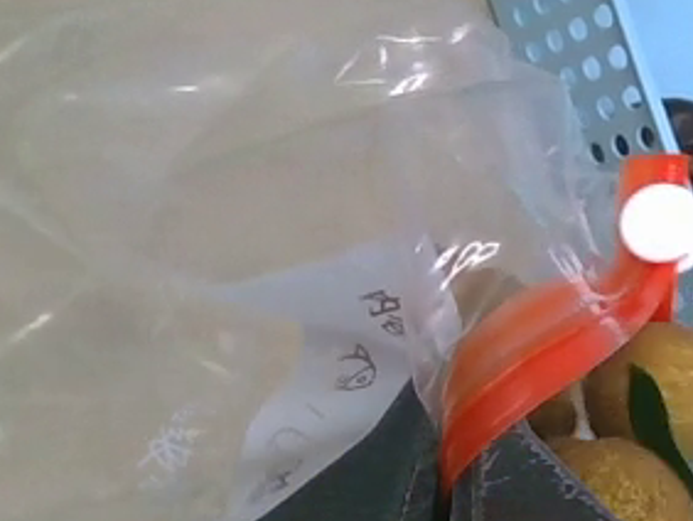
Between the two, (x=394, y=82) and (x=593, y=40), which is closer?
(x=593, y=40)

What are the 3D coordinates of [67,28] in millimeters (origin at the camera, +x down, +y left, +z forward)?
(-75, 88, 320)

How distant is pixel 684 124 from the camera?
343 millimetres

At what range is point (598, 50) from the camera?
0.32m

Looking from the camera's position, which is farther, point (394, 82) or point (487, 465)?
point (394, 82)

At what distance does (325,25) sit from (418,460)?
0.939ft

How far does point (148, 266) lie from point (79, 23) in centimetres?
8.3

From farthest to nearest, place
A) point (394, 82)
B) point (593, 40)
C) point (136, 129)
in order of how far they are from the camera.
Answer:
point (394, 82)
point (136, 129)
point (593, 40)

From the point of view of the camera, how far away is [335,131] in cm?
37.4

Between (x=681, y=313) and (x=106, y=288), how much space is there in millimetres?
198

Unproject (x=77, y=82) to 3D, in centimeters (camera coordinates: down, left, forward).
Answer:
(-6.0, 8.9, 33.8)

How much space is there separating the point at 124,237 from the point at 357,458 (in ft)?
0.83

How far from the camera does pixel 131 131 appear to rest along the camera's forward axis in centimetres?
34.8

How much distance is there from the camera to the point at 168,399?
33.9cm

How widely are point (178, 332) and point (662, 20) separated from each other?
247 mm

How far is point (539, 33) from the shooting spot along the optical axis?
34.9 cm

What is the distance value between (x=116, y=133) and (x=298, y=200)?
6.8 centimetres

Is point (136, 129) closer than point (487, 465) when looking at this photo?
No

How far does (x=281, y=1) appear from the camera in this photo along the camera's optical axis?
346 millimetres

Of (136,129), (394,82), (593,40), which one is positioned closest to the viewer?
(593,40)

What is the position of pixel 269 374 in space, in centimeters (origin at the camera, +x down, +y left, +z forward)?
(4.0, 2.6, 35.1)

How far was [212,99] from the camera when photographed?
36.0 centimetres

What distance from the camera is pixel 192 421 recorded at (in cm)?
34.0
